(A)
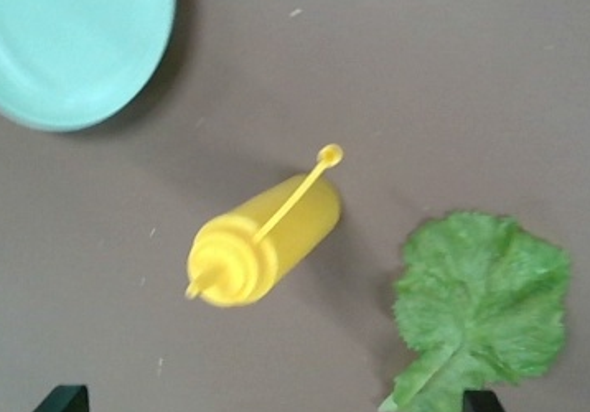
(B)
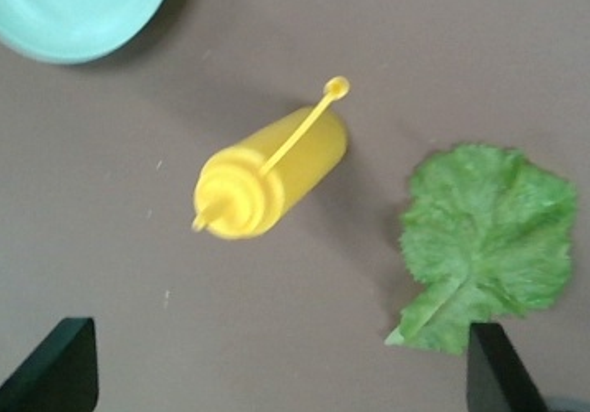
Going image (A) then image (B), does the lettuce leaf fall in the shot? No.
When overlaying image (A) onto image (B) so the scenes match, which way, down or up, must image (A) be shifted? Up.
